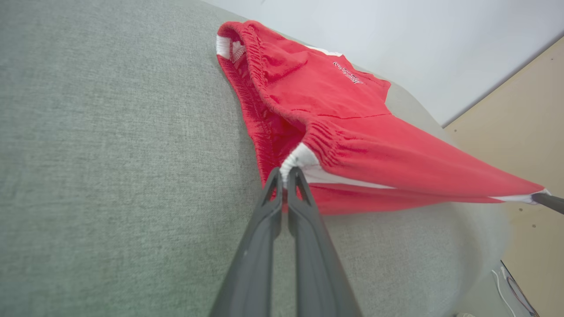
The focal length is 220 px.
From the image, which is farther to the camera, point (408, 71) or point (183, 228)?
point (408, 71)

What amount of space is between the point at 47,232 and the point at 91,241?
1.9 centimetres

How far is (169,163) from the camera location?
0.454ft

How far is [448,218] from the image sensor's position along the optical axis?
29.8cm

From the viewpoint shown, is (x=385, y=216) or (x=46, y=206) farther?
(x=385, y=216)

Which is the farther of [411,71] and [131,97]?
[411,71]

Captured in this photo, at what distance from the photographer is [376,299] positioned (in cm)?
17.3

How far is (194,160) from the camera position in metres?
0.148

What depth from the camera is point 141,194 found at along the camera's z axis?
0.122 meters

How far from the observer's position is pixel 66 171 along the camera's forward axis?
0.110 meters

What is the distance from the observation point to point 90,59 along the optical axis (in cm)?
14.8

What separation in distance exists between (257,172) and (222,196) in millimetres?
36

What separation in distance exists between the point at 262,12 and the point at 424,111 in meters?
0.479

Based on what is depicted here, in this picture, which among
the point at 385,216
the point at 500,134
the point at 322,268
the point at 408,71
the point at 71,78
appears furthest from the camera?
the point at 500,134

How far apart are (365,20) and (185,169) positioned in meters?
0.702

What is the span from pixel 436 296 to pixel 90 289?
0.287 m

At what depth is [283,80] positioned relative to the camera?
0.197m

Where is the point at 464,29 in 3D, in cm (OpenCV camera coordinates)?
(63.5, -48.7, 70.8)

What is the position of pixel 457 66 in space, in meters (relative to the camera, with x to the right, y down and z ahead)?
(0.717, -0.419, 0.843)

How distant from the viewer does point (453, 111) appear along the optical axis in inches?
43.07

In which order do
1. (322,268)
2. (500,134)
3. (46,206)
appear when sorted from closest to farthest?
(322,268)
(46,206)
(500,134)

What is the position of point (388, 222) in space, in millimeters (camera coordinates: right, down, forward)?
(112, 57, 225)

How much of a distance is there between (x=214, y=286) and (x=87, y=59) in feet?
0.594
